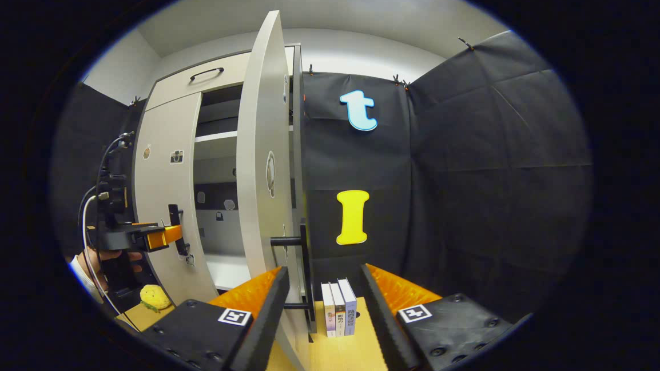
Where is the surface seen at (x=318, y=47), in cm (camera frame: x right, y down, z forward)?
(-6.0, -108.0, 92.3)

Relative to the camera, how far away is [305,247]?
0.521 feet

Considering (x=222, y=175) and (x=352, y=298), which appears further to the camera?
(x=222, y=175)

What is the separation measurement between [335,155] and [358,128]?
20.4 cm

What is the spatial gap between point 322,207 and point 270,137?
67.2cm

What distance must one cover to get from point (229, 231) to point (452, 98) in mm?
1183

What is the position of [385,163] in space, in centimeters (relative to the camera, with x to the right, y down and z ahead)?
(28.5, -12.6, 90.8)

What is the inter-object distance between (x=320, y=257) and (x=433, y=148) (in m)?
0.828

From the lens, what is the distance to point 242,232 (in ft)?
0.422

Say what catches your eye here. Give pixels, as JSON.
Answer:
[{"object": "wooden tabletop", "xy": [342, 358]}]

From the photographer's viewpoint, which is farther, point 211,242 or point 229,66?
point 211,242

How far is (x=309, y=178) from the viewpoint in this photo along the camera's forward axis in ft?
2.698

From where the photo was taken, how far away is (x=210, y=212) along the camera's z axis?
2.053 feet

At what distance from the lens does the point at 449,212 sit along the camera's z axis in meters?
0.695

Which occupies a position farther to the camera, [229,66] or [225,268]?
[225,268]

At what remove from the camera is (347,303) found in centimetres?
40.7

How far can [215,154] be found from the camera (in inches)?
21.13

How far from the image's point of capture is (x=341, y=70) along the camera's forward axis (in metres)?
0.916
